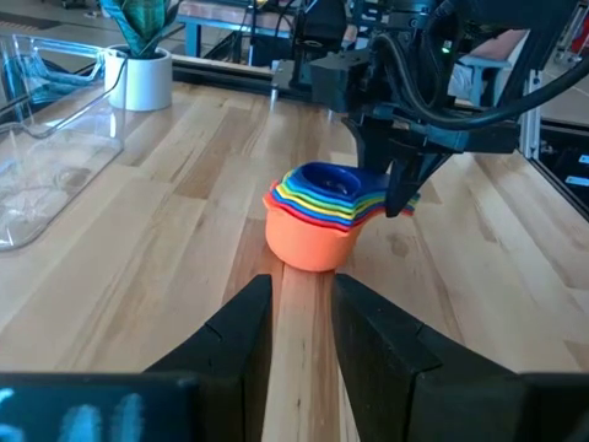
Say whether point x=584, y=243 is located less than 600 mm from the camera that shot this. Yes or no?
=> yes
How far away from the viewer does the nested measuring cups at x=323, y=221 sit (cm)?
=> 30.7 cm
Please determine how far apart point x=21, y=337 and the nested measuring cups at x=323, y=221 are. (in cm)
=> 22.1 cm
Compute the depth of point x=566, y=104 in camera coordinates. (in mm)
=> 3953 mm
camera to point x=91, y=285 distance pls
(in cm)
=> 29.1 cm
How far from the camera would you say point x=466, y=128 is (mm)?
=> 249 mm
